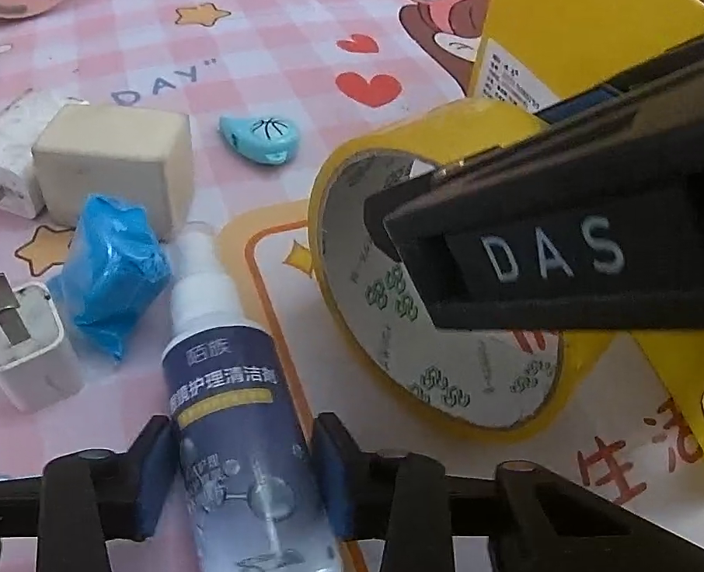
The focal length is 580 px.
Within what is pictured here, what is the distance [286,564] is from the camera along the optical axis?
111 millimetres

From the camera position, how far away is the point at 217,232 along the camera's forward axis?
0.713 ft

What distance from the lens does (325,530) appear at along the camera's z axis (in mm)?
121

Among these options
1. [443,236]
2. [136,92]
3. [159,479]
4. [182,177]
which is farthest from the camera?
[136,92]

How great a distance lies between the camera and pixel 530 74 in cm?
22.9

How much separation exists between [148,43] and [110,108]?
5.25 inches

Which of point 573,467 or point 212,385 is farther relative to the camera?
point 573,467

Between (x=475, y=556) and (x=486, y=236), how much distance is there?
4.72 inches

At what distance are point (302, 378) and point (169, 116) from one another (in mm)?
104

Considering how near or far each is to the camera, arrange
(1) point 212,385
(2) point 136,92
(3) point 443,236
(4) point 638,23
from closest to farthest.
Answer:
(3) point 443,236 < (1) point 212,385 < (4) point 638,23 < (2) point 136,92

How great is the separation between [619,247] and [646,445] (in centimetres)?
16.8

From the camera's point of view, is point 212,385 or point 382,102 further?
point 382,102

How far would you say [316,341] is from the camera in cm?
19.4

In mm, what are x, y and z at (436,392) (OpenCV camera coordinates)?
(25, 31, 166)

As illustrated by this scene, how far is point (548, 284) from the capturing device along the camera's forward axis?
0.062 meters

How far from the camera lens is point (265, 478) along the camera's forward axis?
4.78 inches

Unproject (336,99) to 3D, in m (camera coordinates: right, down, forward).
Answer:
(-0.006, -0.094, 0.282)

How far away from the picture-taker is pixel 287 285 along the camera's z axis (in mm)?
206

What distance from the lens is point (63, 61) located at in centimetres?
28.4

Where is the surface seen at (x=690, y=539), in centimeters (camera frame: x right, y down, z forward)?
(12.3, 8.6, 16.5)

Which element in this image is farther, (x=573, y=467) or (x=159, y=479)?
(x=573, y=467)

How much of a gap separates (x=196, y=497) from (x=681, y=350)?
17.4 centimetres

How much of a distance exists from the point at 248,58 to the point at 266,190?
0.356 feet
